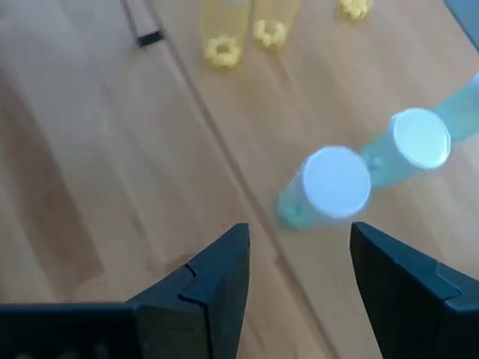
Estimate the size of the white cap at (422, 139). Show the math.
Actual size ~ 2.7 cm
Endpoints: (407, 109), (436, 168)
Size in pixels = sqrt((436 - 407)**2 + (168 - 109)**2) = 66 px
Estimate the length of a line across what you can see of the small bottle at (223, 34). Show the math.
Actual size ~ 2.5 cm
Endpoints: (202, 34), (245, 34)
Size in pixels = 245 - 202 = 43 px
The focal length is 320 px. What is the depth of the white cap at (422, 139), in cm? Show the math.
Distance from the camera = focal length * actual size / size in pixels = 320 * 2.7 / 66 = 13.1 cm
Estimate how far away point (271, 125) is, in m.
0.19
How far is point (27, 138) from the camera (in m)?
0.30
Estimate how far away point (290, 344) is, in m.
0.30
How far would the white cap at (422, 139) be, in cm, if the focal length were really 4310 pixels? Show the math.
Distance from the camera = focal length * actual size / size in pixels = 4310 * 2.7 / 66 = 176.3 cm
